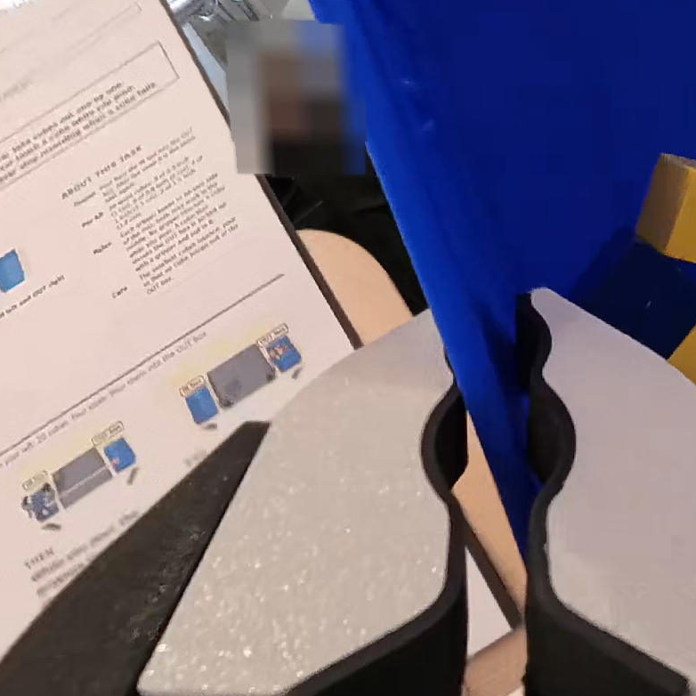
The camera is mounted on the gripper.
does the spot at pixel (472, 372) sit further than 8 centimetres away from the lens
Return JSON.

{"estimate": true}

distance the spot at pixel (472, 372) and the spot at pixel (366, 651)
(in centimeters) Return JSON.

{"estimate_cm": 4.5}

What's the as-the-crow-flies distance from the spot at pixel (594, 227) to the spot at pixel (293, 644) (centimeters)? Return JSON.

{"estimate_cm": 14.1}

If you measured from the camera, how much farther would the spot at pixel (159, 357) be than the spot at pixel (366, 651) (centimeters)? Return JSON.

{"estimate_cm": 30.2}

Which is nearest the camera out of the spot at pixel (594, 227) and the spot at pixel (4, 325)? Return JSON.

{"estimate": "spot at pixel (594, 227)"}

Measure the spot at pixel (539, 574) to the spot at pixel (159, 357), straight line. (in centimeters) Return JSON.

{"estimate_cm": 31.7}

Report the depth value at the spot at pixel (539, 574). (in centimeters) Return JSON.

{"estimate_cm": 7.0}

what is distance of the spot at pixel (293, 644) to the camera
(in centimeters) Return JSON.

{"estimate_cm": 6.9}

